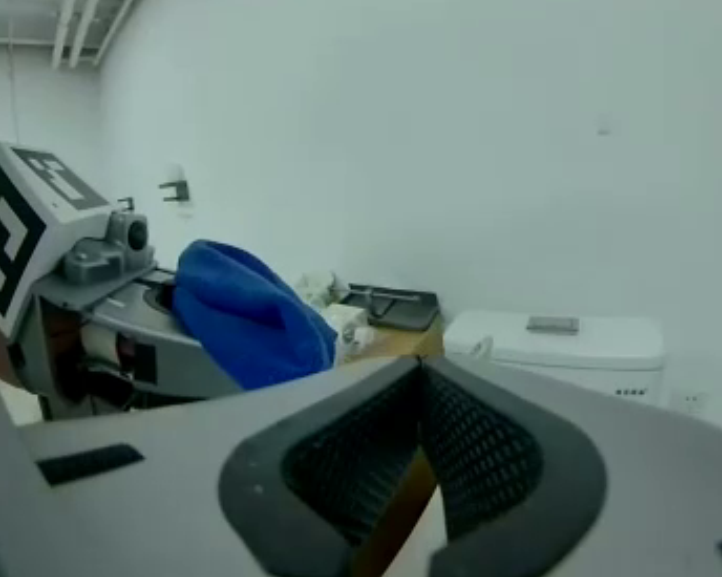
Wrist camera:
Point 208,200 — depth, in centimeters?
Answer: 135 centimeters
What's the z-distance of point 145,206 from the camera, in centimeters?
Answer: 192 centimeters
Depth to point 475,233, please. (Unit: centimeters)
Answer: 67 centimeters
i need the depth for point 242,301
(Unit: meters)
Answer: 0.16 meters
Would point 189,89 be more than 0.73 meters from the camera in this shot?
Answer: Yes
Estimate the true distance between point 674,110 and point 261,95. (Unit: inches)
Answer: 46 inches
